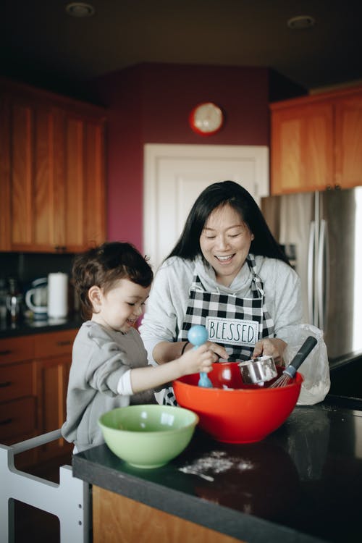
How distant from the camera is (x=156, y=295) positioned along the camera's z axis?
1.60m

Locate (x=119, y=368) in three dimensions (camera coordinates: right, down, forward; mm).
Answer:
(-125, 198, 1017)

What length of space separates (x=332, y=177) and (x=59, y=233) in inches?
78.8

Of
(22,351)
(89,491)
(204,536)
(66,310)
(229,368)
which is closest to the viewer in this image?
(204,536)

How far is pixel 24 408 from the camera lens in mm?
3002

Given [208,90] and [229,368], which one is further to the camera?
[208,90]

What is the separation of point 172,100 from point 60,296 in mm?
1703

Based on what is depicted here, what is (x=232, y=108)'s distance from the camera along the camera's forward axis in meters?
3.78

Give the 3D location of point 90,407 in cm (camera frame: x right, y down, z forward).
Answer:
(-20, 30, 108)

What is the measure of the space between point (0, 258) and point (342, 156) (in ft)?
8.35

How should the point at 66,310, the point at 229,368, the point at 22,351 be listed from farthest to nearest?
the point at 66,310 > the point at 22,351 > the point at 229,368

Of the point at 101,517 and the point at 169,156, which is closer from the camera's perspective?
the point at 101,517

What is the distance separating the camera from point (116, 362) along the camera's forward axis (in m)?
1.02

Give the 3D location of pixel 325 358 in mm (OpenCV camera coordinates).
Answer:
(407, 244, 1399)

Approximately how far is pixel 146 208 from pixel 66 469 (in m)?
2.99

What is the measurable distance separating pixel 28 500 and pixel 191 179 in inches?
120

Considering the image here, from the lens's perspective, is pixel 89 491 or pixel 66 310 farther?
pixel 66 310

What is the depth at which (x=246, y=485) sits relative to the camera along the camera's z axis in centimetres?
79

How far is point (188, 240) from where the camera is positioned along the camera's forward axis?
5.27ft

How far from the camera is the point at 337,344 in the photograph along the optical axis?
3199mm

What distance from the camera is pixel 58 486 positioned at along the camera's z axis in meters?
0.98

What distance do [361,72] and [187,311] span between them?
3.29 metres

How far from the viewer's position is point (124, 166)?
12.9 ft
